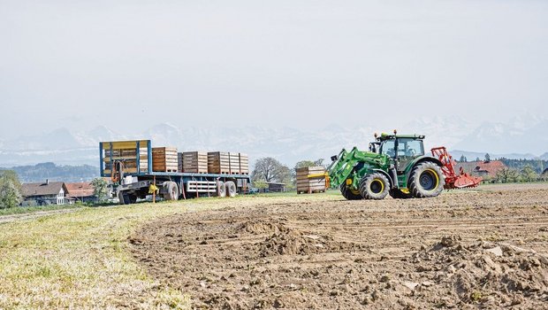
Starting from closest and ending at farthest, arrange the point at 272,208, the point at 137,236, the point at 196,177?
the point at 137,236 < the point at 272,208 < the point at 196,177

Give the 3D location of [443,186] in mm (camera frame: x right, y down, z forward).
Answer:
(6260, 1160, 26422)

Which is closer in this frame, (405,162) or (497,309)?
(497,309)

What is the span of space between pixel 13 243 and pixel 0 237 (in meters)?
1.72

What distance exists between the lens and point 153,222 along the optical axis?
63.4ft

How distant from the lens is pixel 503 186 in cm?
4644

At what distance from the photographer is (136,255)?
12.4 metres

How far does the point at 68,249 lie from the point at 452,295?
8.02 meters

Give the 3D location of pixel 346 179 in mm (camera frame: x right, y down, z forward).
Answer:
(2673, 891, 26188)

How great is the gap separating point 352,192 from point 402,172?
216 cm

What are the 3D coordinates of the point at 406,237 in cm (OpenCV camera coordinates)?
(243, 152, 1315)

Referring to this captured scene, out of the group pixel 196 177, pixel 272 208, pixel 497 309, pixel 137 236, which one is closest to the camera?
pixel 497 309

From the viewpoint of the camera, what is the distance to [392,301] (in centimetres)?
789

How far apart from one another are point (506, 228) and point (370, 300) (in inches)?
291

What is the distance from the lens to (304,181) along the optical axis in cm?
4091

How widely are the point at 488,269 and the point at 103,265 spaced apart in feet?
18.9

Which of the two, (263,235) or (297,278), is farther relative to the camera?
(263,235)

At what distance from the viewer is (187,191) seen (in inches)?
1369

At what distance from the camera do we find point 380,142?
2650 centimetres

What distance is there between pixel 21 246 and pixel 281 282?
7149 millimetres

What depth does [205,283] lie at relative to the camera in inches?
368

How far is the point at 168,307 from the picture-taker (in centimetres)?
793

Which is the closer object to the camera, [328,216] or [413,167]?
[328,216]
